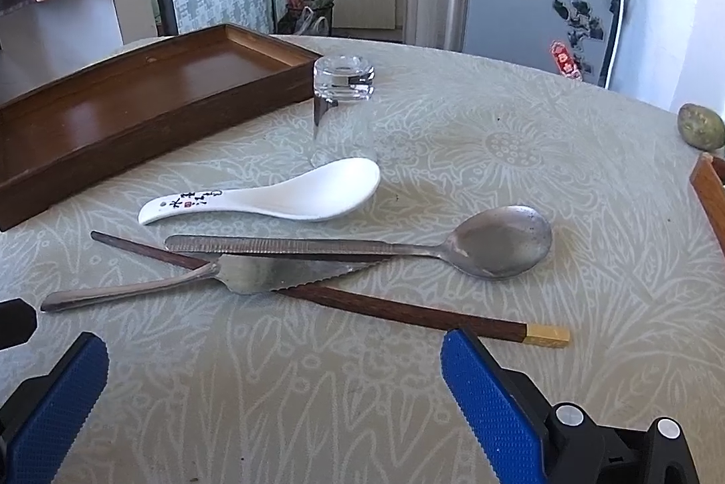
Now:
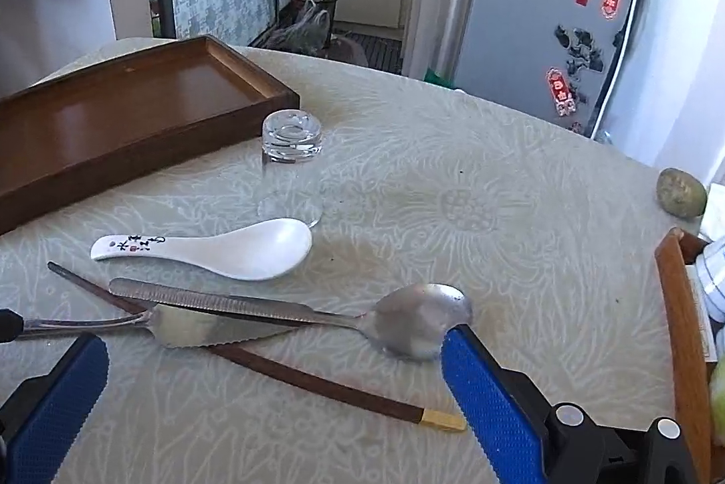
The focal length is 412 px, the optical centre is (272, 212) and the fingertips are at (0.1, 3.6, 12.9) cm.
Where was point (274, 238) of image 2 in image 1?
[339, 177]
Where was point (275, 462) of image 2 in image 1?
[384, 404]
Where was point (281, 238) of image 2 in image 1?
[346, 176]
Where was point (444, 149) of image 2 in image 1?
[477, 102]
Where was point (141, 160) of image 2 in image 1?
[178, 130]
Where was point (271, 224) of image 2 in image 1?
[333, 166]
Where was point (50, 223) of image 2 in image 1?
[88, 198]
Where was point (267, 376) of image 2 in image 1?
[357, 313]
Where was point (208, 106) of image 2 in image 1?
[239, 78]
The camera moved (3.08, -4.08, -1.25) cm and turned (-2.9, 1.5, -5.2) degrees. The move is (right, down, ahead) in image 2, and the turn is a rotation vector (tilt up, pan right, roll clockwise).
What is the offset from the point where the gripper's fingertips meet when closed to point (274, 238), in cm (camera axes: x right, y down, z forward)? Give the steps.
In image 1: (339, 177)
Lens distortion: small
With the camera's turn undone = (339, 177) rotated by (2.9, -1.5, 5.2) degrees = (332, 162)
Parallax in y = 162 - 238 = -76 px
Pixels from centre = 162 - 212 = -50 px
Depth = (focal length * move down - pixels from centre * move ahead) / parallax = (412 * (-4.08) - (-50) * (-1.25)) / (-76) = (-1680.96 - 62.5) / (-76) = -1743.46 / (-76) = 22.9 cm
Right of the camera = (x - centre x) * depth / focal length = (274 - 272) * 22.9 / 412 = 0.1 cm
Down from the camera = (y - centre y) * depth / focal length = (238 - 212) * 22.9 / 412 = 1.4 cm
Offset = (right, down, depth) - fingertips = (0.1, 1.4, 22.9) - (0.1, 3.6, 12.9) = (0.0, -2.2, 10.0) cm
Would closing now pinch that exact spot? no
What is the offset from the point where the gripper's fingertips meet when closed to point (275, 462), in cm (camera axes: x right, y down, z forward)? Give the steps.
In image 1: (384, 404)
Lens distortion: too large to triangulate
Estimated depth ~ 15.6 cm
Right of the camera ~ 0.1 cm
Down from the camera ~ 10.9 cm
Offset = (right, down, depth) - fingertips = (0.1, 10.9, 15.6) - (0.1, 3.6, 12.9) = (0.0, 7.3, 2.7) cm
Would closing now pinch that exact spot? no
